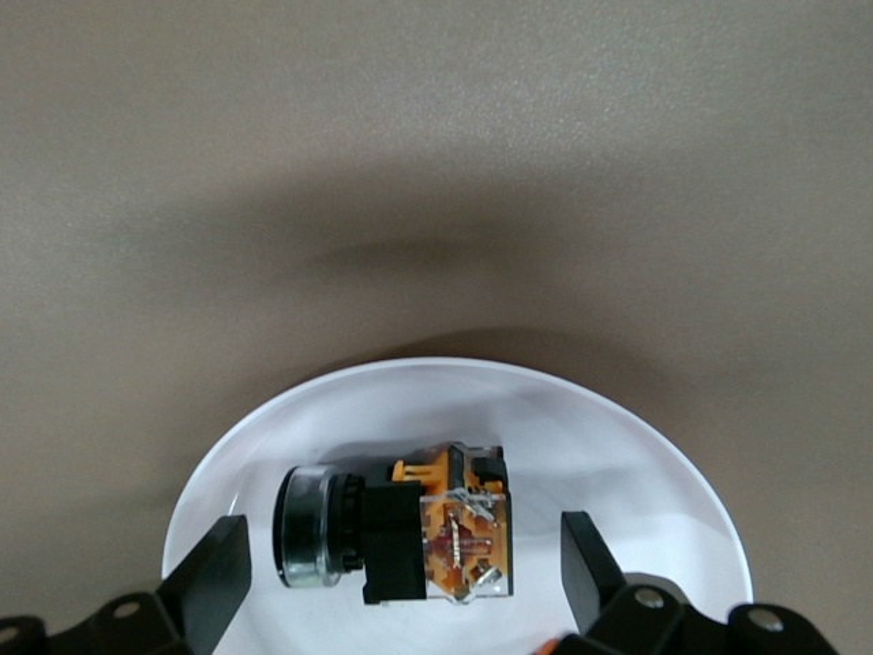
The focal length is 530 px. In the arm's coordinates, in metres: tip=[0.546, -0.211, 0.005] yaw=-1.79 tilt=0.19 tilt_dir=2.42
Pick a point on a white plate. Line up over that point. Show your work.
White plate: at (580, 453)
Where the gripper would land: (404, 521)
Error right in the image ≈ 0.054 m
Error up in the image ≈ 0.021 m
Image right, in the arm's axes = (cos(yaw), sin(yaw)) = (cos(-1.79), sin(-1.79)) = (-0.217, -0.976)
Image up, in the arm's axes = (-sin(yaw), cos(yaw)) = (0.976, -0.217)
Move = error right × image right + error up × image up = 0.054 × (-0.217, -0.976) + 0.021 × (0.976, -0.217) = (0.009, -0.057) m
Goal = tip + move = (0.546, -0.211) + (0.009, -0.057) = (0.555, -0.268) m
Distance to move = √(0.009² + (-0.057)²) = 0.058 m
Lined up to begin with (within 0.02 m)? 0.058 ≥ 0.02, so no
